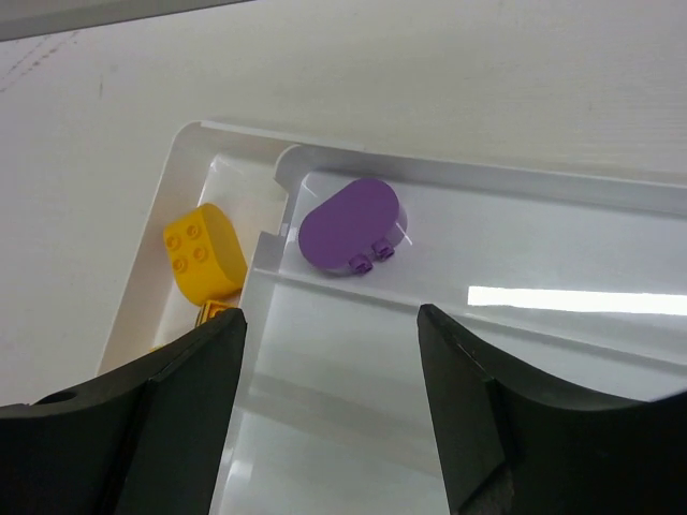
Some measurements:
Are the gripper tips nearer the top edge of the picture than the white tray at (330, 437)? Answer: yes
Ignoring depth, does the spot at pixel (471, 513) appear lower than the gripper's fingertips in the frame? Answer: yes
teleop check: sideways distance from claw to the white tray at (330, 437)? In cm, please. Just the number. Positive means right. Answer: -0.4
